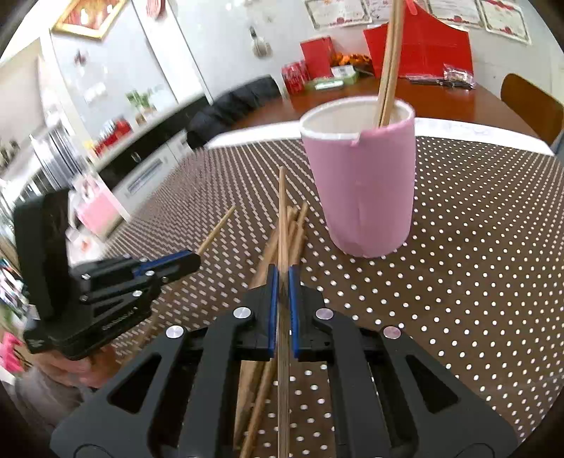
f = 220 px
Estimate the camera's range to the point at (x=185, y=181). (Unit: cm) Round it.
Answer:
It's 42 centimeters away.
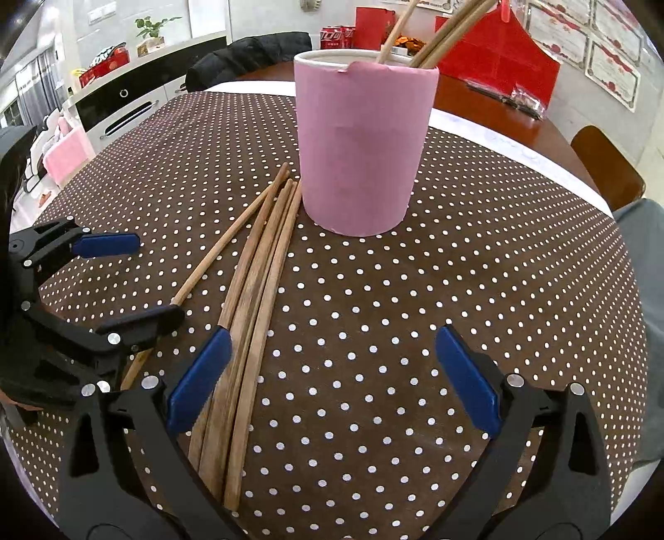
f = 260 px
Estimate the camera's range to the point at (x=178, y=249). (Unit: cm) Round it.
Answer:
It's 16 centimeters away.
